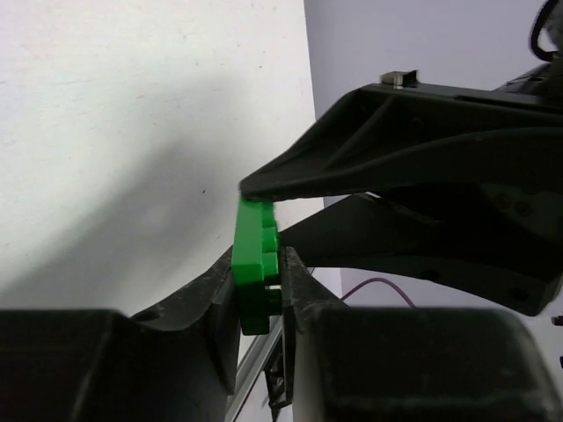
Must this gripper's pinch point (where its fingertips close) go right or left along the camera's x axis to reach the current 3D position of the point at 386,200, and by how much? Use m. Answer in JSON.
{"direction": "right", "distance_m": 0.065}

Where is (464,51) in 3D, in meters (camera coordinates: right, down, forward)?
(0.294, -0.254, 0.532)

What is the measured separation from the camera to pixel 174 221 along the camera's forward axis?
0.919 feet

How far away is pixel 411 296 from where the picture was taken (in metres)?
0.744

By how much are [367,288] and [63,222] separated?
710mm

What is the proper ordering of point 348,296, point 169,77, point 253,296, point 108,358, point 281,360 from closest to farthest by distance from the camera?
point 108,358, point 348,296, point 253,296, point 169,77, point 281,360

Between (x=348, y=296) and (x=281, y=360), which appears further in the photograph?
(x=281, y=360)

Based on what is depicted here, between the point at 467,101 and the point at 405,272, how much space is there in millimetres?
76

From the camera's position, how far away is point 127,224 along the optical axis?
0.236 m

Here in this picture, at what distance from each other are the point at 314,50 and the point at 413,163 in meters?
0.550

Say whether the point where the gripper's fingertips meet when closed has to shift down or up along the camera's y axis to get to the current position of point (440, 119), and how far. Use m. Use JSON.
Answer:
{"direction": "up", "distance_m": 0.054}

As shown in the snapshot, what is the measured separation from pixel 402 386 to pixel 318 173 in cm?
10.6

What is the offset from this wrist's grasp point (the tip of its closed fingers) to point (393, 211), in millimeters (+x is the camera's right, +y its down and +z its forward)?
(66, -18, 27)

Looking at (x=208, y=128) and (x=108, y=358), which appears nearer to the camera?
(x=108, y=358)

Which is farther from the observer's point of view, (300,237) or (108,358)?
(300,237)

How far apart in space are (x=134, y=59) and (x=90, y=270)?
5.64 inches

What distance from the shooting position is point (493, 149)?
0.112 metres

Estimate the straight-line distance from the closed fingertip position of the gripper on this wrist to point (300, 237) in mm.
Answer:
29

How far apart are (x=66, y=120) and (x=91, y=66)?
0.127ft

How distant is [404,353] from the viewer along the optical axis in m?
0.040

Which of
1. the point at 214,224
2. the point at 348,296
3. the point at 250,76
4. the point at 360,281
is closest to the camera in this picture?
the point at 348,296

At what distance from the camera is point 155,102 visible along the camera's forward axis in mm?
254

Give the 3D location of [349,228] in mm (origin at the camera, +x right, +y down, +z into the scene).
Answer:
(37, 7, 172)

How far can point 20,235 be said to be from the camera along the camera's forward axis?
6.81 inches

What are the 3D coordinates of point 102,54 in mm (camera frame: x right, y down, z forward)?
(-107, -98, 211)

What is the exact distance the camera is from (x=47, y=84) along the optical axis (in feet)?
0.596

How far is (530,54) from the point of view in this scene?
504 millimetres
